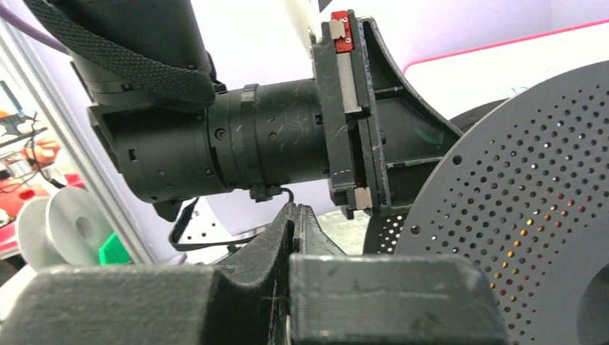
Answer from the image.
Let me know the depth of the surface at (24, 212).
Answer:
66.2 centimeters
Estimate depth: the surface at (422, 100).
Answer:
16.4 centimeters
Q: distance between the surface at (253, 107) and the surface at (69, 88)?
Answer:
60.3 centimeters
What is the depth value of the surface at (82, 208)?
Answer:
73.7 centimeters
Depth ordering question: the surface at (69, 88) in front of the surface at (567, 314) relative to the camera?
Answer:
nope
